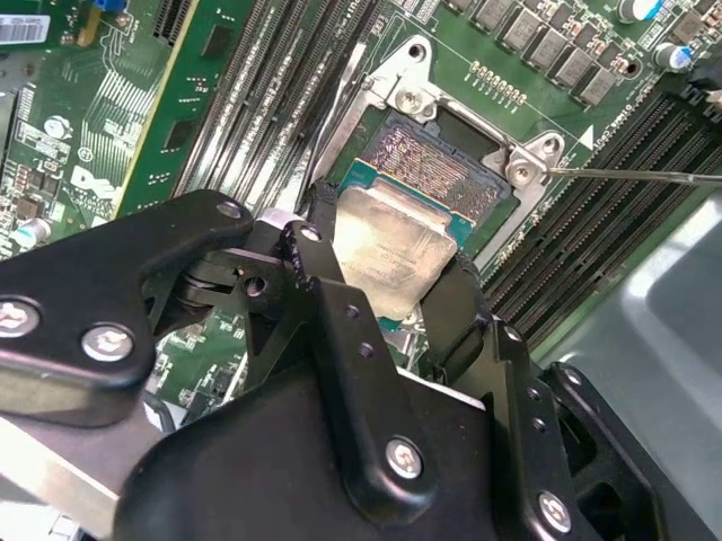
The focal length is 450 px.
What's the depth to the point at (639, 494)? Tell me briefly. That's 0.087 metres.
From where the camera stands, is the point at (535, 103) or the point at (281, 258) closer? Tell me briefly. The point at (281, 258), it seems.
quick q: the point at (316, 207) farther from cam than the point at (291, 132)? No.
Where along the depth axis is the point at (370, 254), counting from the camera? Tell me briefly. Maybe 0.145 metres.
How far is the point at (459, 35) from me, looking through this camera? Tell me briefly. Somewhere near 0.137 metres.
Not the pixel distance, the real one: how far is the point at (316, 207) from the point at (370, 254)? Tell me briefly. Roughly 0.027 metres.
